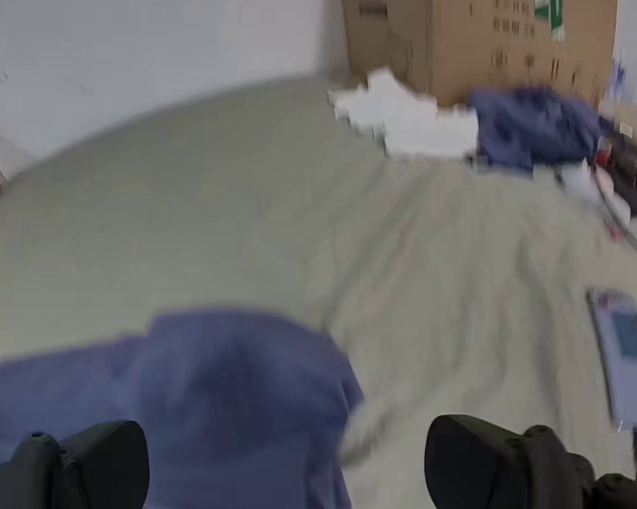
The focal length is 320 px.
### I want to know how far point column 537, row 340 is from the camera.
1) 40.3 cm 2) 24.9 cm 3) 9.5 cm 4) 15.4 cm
2) 24.9 cm

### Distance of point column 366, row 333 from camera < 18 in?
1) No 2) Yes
2) Yes

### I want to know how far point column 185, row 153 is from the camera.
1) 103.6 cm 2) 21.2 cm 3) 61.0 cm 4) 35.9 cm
3) 61.0 cm

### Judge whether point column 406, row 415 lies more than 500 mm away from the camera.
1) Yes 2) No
2) No

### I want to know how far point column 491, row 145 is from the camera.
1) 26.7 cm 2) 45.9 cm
2) 45.9 cm

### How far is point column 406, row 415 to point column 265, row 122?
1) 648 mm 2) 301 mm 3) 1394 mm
1) 648 mm

